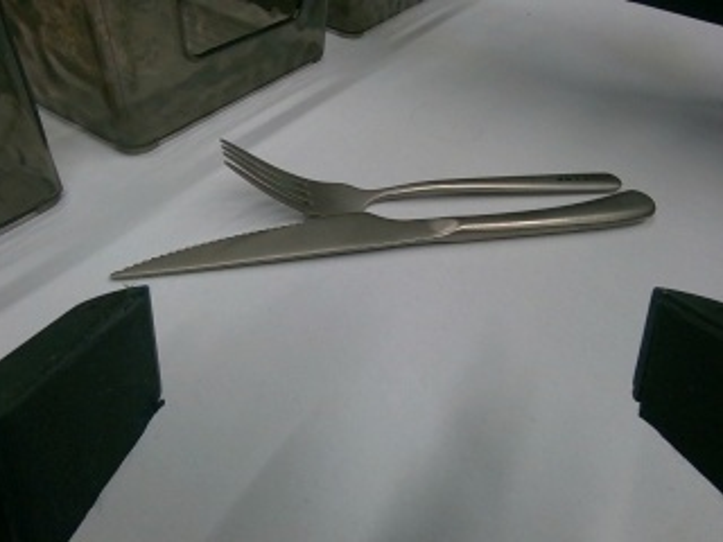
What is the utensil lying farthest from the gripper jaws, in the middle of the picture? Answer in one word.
Fork
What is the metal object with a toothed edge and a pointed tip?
A serrated knife
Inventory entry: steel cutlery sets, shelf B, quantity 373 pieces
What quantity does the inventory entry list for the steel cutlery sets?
373 pieces
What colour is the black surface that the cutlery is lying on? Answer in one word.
White
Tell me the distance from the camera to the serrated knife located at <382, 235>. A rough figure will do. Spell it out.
nineteen centimetres
